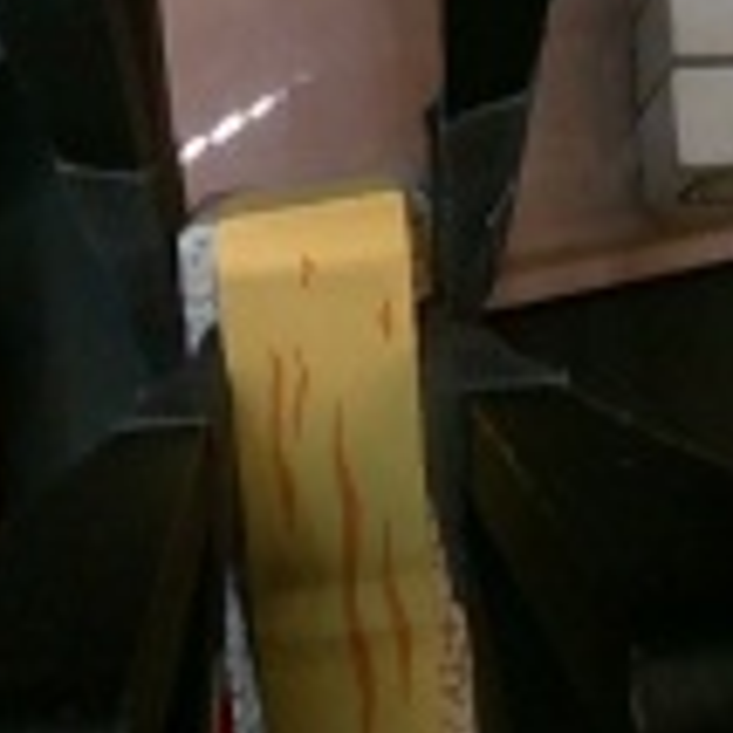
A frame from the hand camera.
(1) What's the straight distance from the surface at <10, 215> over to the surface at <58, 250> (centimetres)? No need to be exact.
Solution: 2
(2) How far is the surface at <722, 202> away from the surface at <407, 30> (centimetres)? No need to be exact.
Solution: 12
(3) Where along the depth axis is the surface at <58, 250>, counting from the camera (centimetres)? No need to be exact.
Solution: 38
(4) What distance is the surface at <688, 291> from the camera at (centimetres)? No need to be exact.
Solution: 38
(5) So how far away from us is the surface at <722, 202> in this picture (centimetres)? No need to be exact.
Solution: 37
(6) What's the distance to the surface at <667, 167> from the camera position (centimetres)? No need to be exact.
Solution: 36
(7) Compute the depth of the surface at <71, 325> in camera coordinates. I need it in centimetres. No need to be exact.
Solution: 38
